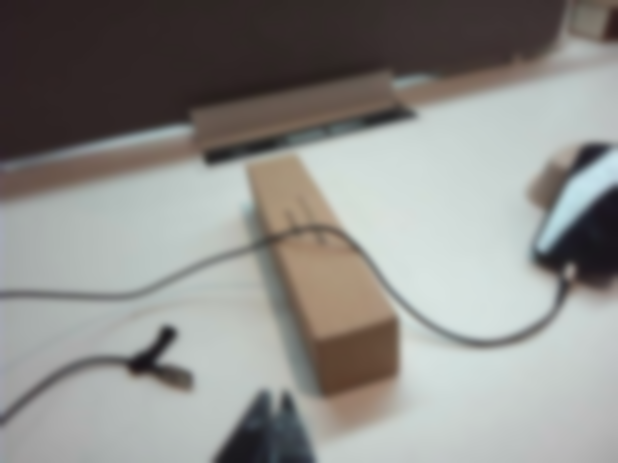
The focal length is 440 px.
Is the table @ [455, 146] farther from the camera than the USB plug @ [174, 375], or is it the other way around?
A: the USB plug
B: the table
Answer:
B
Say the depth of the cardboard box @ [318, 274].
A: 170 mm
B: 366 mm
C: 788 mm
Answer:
B
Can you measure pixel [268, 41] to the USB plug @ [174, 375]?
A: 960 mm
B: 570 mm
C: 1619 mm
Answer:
B
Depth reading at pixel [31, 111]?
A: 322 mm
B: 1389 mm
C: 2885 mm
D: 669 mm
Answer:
D
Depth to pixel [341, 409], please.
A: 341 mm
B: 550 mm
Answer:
A
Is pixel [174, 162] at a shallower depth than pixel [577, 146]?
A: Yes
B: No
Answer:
B
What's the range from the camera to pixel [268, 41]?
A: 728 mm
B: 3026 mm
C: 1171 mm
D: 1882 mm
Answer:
A
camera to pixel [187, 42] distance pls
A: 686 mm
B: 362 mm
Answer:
A
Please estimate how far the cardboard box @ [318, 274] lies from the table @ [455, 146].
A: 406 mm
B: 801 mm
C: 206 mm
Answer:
A
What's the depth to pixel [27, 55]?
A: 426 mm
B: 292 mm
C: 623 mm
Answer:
C
